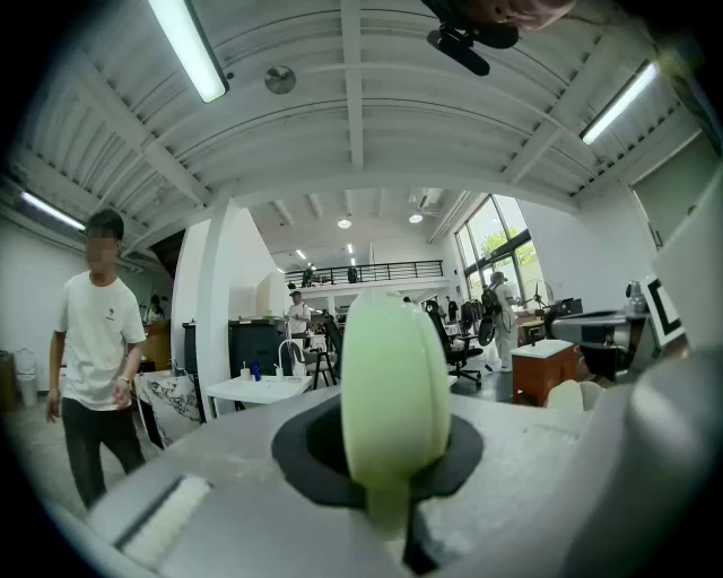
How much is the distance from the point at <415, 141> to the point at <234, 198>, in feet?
As the crow flies, the point at <415, 141> to the point at <234, 198> is 6.6 feet.
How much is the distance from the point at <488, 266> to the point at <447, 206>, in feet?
As the crow flies, the point at <488, 266> to the point at <447, 206> is 8.5 feet.
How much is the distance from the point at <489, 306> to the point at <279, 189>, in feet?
As the crow flies, the point at <489, 306> to the point at <279, 189> is 10.2 feet.
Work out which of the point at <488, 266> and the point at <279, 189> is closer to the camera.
In this photo, of the point at <488, 266> and the point at <279, 189>, the one closer to the camera is the point at <279, 189>.
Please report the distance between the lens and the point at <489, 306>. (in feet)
From the look of it, the point at <489, 306> is 7.3 feet from the camera.
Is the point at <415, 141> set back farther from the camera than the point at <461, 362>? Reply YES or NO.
NO.
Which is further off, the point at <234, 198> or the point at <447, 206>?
Of the pair the point at <234, 198> and the point at <447, 206>, the one farther out is the point at <447, 206>.
